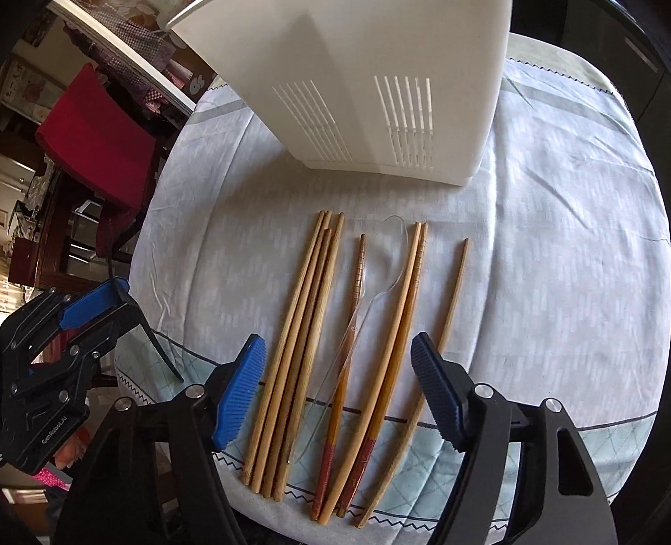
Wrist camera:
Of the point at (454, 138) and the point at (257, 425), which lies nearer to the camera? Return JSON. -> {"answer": "point at (454, 138)"}
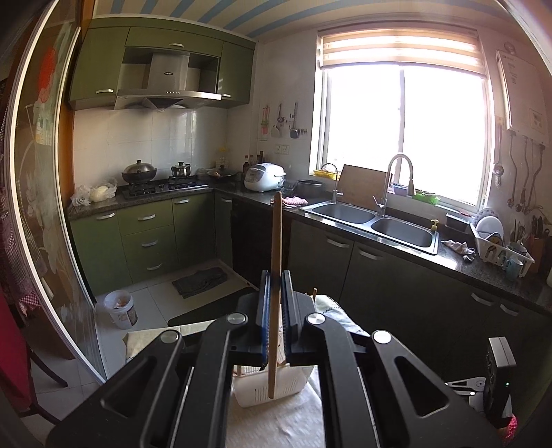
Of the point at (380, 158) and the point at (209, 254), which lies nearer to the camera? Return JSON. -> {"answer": "point at (380, 158)"}
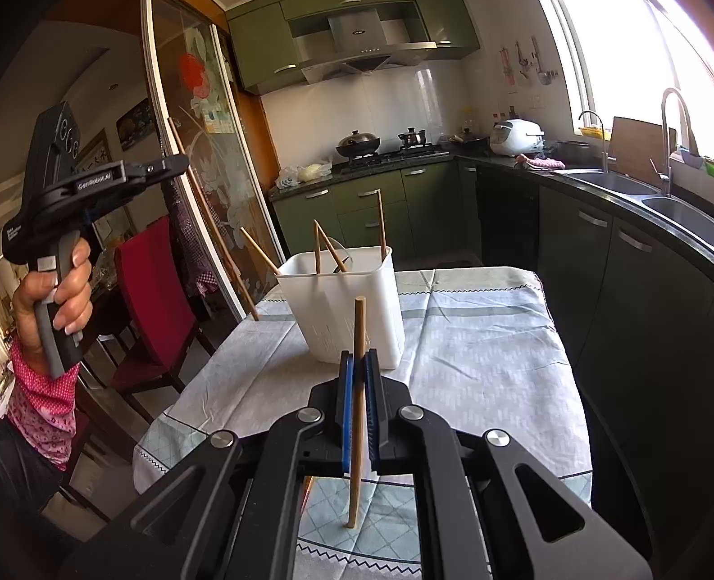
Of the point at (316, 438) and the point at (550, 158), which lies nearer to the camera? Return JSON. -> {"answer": "point at (316, 438)"}
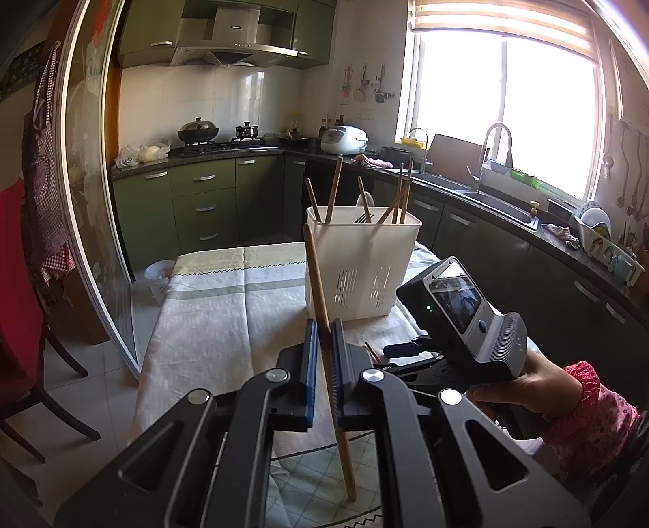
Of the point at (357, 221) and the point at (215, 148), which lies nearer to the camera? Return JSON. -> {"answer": "point at (357, 221)"}
